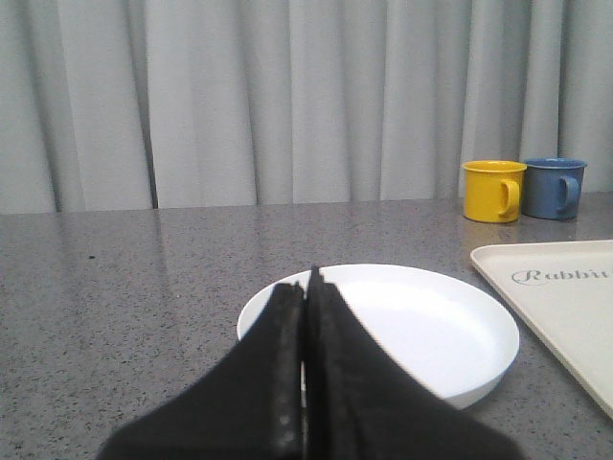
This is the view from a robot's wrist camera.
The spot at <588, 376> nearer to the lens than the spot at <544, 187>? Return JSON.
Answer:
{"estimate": true}
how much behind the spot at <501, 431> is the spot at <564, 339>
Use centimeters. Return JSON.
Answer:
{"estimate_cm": 7.5}
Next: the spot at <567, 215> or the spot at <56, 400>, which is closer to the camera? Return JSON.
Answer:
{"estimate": "spot at <56, 400>"}
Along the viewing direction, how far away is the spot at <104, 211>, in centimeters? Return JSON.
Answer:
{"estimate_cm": 72.4}
